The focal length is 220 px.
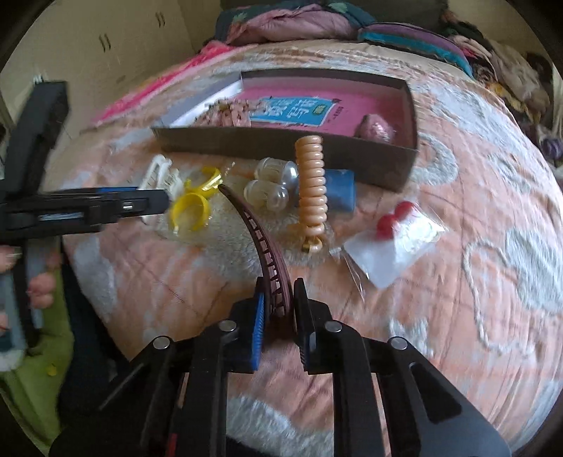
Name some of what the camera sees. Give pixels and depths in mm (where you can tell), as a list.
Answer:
- orange spiral hair tie (311, 183)
- dark maroon curved hair comb (262, 242): 132 mm

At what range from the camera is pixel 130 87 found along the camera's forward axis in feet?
4.959

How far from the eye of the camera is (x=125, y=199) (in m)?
0.120

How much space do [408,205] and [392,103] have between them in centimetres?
22.1

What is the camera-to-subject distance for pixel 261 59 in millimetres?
508

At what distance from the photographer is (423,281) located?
114mm

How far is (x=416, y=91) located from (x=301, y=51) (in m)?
0.419

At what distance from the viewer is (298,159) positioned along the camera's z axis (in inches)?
5.25

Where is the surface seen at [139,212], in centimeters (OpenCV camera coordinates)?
(-10.3, -1.4, 13.4)

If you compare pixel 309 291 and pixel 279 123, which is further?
pixel 279 123

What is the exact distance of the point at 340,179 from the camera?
0.478 ft

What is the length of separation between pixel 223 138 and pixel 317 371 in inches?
7.84

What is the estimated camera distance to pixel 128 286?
0.152m

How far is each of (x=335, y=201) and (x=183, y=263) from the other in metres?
0.120

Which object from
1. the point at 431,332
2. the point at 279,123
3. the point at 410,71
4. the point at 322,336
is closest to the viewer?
the point at 322,336

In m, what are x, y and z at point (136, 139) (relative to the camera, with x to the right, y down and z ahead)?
(-0.266, -0.170, 0.310)

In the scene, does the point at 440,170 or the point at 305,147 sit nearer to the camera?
the point at 305,147

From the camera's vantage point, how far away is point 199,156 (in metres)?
0.225
